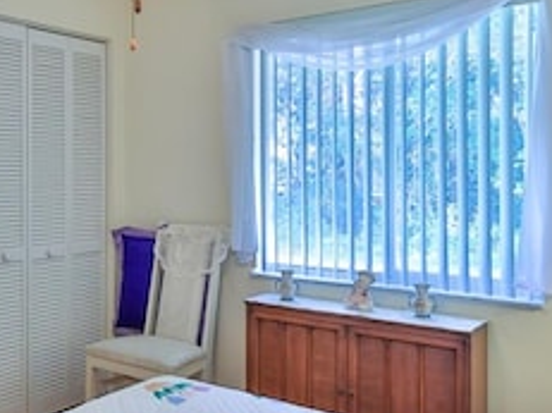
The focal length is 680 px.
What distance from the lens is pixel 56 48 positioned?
333cm

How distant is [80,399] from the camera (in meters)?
3.59

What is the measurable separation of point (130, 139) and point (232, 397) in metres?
1.97

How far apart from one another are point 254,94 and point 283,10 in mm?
414

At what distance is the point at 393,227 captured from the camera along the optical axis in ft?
10.4

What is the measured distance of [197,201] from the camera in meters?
3.61

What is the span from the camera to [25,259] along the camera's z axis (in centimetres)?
321

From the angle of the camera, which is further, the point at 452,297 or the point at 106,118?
the point at 106,118

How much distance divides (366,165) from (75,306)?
164 centimetres

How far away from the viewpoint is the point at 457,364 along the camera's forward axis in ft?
9.24

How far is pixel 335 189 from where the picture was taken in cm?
328

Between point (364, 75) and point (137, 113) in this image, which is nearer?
point (364, 75)

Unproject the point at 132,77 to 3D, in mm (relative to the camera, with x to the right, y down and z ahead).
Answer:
(-806, -731, 3770)

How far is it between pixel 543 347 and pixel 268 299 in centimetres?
102

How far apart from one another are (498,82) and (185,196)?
153cm

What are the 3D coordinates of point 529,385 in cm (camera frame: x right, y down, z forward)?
(90, 67, 298)

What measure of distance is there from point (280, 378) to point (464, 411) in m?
0.70

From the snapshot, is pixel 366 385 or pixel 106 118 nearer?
pixel 366 385

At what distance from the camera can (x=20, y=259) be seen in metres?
3.18

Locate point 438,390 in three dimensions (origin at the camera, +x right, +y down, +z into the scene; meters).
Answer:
(0.56, 0.68, 2.84)

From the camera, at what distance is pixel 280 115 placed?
11.1 feet
